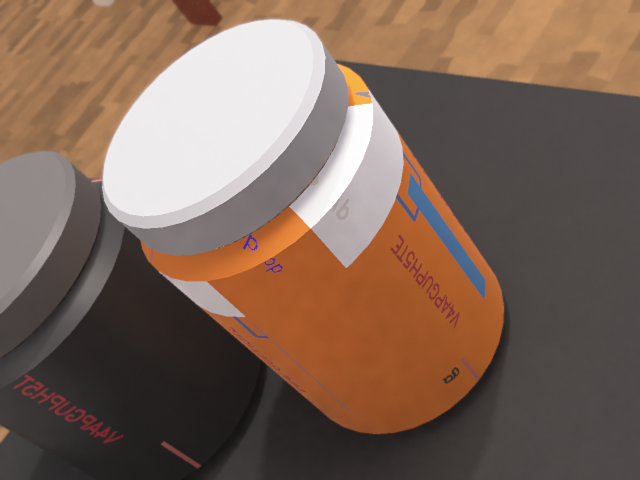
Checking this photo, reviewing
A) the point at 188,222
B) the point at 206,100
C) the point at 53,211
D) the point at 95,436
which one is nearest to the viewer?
the point at 188,222

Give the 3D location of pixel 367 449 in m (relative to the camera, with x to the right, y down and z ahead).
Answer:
(0.015, 0.065, 0.259)

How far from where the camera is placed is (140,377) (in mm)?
253

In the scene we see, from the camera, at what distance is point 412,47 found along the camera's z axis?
1.973 m

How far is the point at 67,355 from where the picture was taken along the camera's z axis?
236 mm

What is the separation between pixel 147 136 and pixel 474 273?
0.324 ft

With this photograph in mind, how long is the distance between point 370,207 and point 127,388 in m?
0.103

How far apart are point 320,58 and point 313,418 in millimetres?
132

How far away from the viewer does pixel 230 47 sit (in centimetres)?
21.4

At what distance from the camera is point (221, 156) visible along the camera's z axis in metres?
0.187

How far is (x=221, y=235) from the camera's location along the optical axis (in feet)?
0.612

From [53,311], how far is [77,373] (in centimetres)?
2.0

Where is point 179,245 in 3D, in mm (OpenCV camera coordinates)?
(-32, 1, 191)

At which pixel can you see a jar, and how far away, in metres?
(306, 227), 0.188 metres

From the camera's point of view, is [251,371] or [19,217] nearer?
[19,217]

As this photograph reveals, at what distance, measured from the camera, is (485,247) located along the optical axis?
11.07 inches

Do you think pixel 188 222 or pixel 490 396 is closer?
pixel 188 222

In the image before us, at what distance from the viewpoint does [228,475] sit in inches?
11.07
